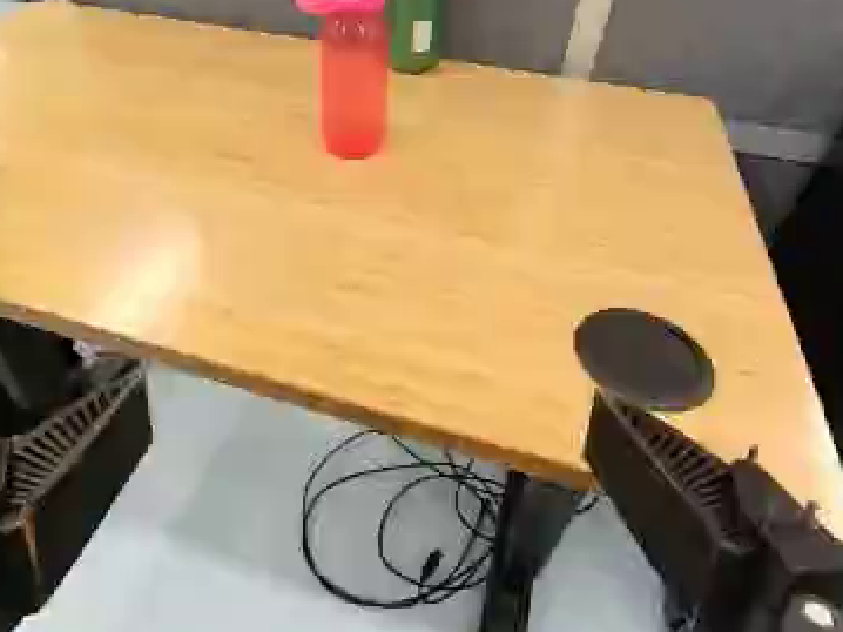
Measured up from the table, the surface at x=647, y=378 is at 0.0 inches.
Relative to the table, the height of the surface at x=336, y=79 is 3.3 inches.
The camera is 11.9 inches above the table.
